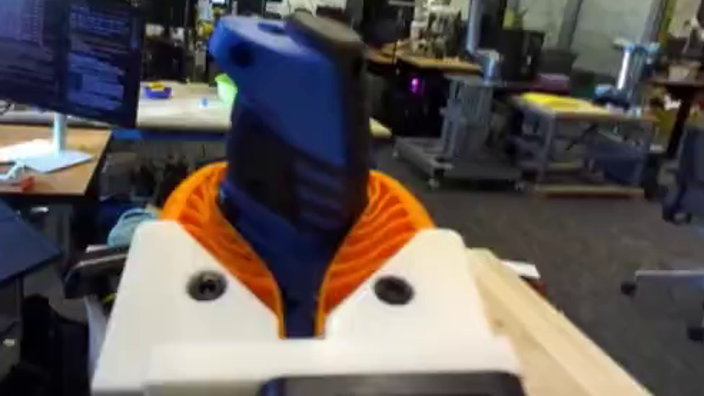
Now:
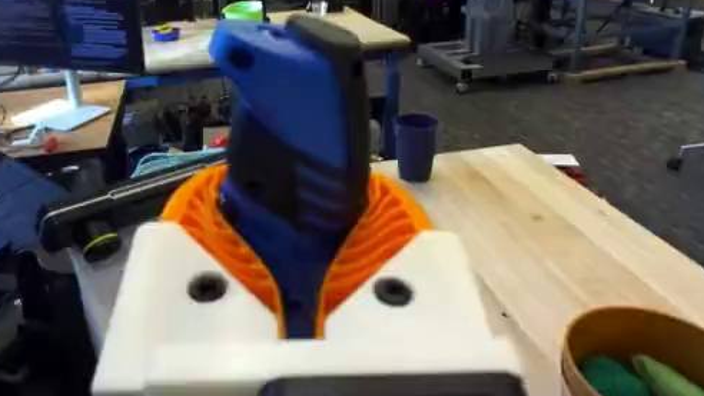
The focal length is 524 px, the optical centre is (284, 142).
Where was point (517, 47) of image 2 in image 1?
[488, 154]
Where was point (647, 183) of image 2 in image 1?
[602, 305]
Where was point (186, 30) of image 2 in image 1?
[177, 91]
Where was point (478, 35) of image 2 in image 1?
[454, 137]
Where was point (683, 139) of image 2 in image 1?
[637, 264]
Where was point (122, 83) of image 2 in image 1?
[108, 133]
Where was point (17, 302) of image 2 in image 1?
[9, 342]
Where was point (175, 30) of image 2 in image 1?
[166, 90]
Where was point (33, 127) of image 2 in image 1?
[13, 164]
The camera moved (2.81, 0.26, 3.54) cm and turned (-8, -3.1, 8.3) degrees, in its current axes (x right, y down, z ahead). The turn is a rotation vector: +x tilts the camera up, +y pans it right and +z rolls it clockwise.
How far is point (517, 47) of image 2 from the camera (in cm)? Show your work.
In image 1: (488, 154)
Lens distortion: small
Without the rotation = (488, 154) rotated by (8, 3.1, -8.3) degrees = (518, 47)
Disparity in x = 518 - 517 = 1 px, too small to triangulate
Estimated depth ≈ 457.1 cm
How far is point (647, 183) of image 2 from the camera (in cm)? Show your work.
In image 1: (602, 305)
Lens distortion: small
Without the rotation = (602, 305) rotated by (8, 3.1, -8.3) degrees = (648, 183)
Disparity in x = 648 - 647 = 1 px, too small to triangulate
Estimated depth ≈ 264.3 cm
